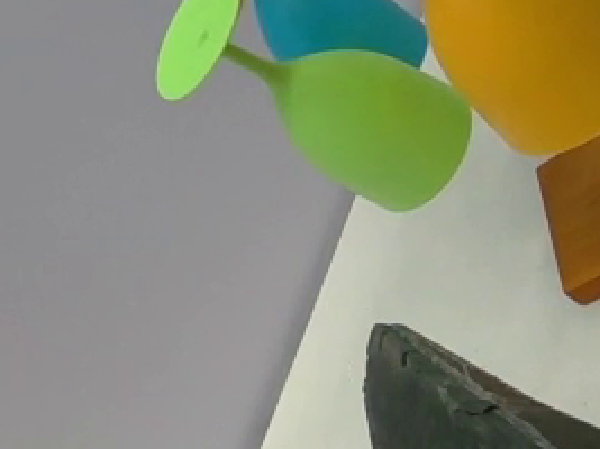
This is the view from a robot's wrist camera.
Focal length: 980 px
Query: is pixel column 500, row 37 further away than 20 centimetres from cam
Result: Yes.
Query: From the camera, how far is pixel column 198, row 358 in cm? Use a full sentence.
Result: In this image, the depth of pixel column 198, row 358 is roughly 83.9 centimetres.
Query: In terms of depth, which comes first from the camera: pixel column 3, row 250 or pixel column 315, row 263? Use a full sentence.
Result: Of pixel column 315, row 263 and pixel column 3, row 250, the one nearer the lens is pixel column 3, row 250.
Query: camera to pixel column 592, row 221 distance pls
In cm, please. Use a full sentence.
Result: Pixel column 592, row 221 appears at a camera distance of 68.9 centimetres.
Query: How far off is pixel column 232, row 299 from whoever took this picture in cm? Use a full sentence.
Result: The distance between the lens and pixel column 232, row 299 is 86.6 centimetres.
